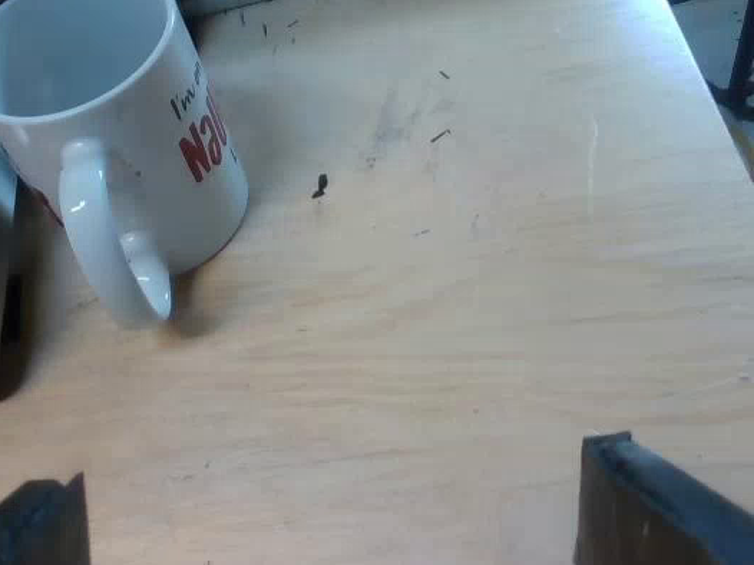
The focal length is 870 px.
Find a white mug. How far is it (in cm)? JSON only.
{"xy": [83, 75], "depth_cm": 35.2}
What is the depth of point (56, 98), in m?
0.349
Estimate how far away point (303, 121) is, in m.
0.397
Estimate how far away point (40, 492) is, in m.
0.098
